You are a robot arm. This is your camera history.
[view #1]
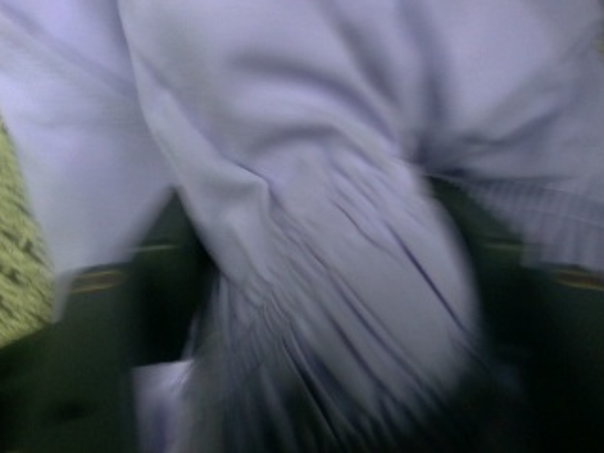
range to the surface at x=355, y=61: 0.10 metres
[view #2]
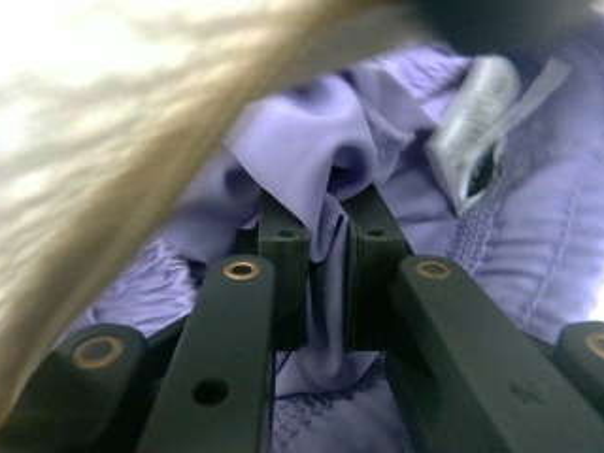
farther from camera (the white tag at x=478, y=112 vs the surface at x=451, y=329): the white tag at x=478, y=112
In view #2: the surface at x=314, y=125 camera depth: 0.09 metres
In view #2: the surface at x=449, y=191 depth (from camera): 0.12 metres
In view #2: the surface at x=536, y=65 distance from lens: 0.12 metres
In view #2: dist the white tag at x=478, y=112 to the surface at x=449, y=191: 0.02 metres
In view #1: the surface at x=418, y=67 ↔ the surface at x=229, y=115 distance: 0.05 metres
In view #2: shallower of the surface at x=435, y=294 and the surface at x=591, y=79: the surface at x=435, y=294
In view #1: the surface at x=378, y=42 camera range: 0.10 metres
